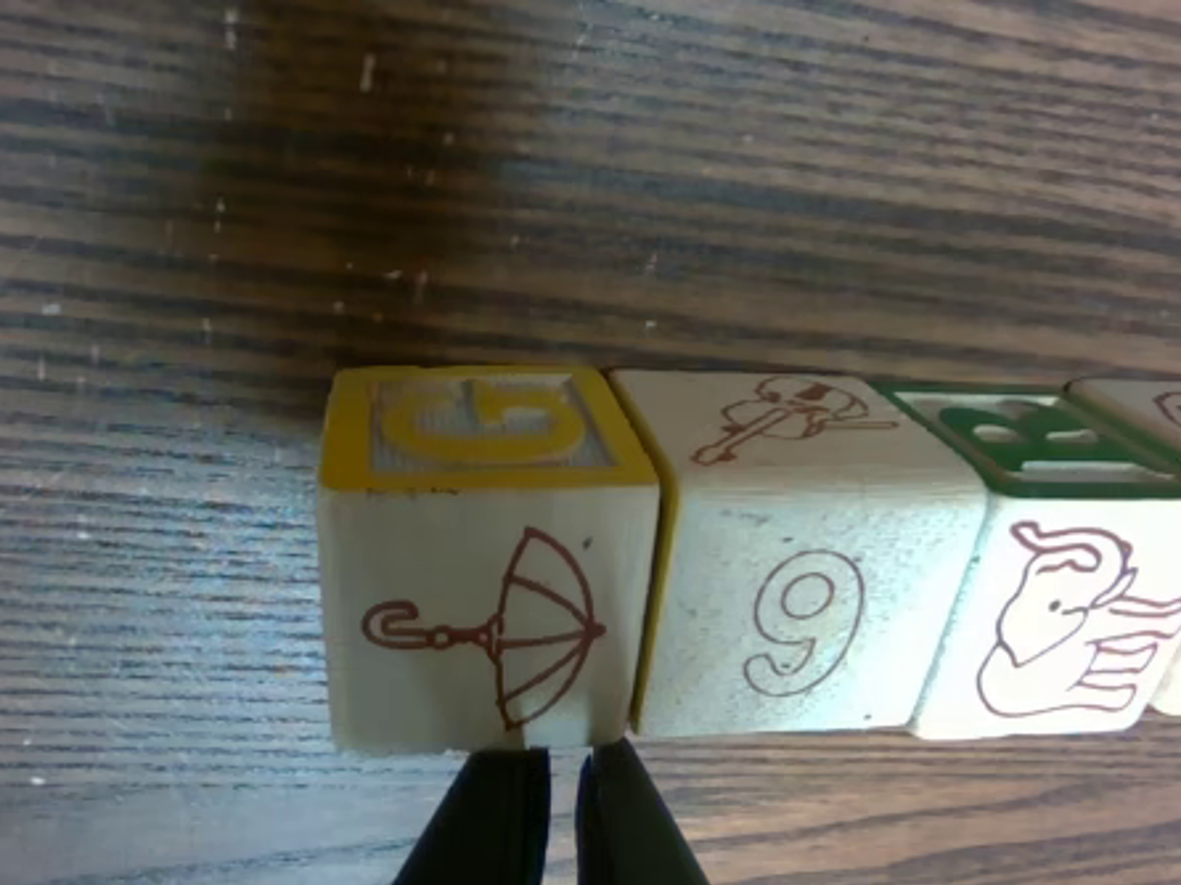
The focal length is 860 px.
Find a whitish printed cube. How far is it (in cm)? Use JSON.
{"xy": [485, 486], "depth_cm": 7.4}
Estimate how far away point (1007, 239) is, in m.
0.100
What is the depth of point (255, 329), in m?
0.093
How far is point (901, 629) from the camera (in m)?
0.086
